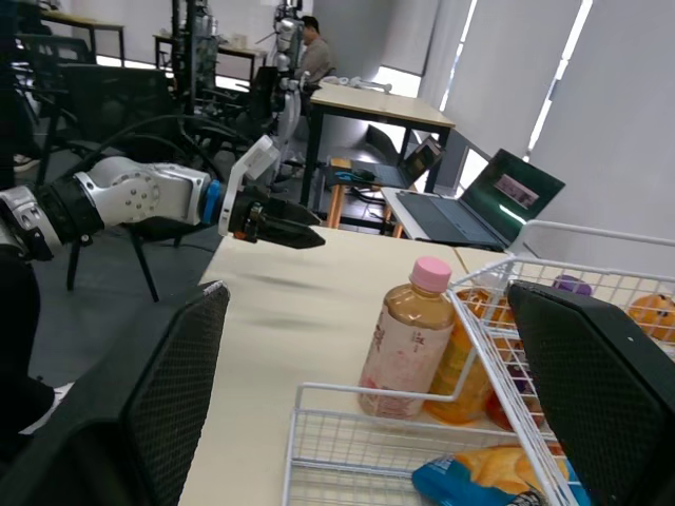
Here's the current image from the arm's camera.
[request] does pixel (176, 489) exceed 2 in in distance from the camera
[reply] Yep.
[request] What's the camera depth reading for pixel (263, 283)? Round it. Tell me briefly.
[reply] Somewhere near 21 in.
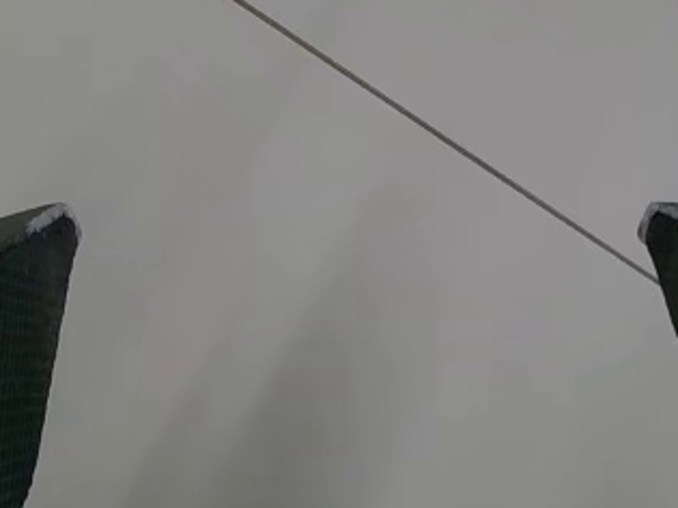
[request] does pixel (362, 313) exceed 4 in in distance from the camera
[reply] Yep.
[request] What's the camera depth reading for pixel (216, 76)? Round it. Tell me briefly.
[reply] Somewhere near 8 in.
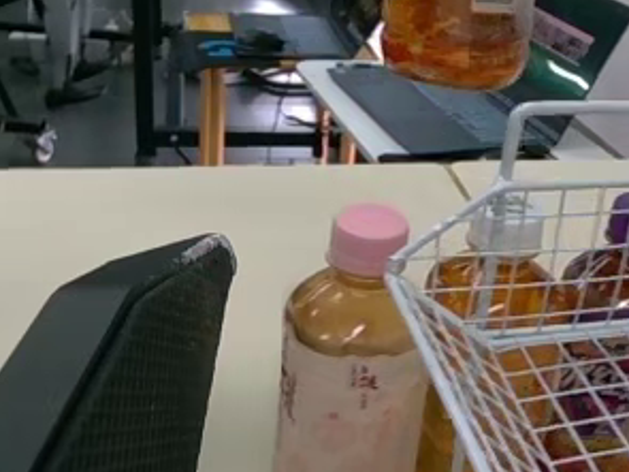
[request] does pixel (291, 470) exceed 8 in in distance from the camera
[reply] Yep.
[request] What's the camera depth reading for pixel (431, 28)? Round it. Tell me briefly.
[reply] Somewhere near 11 in.
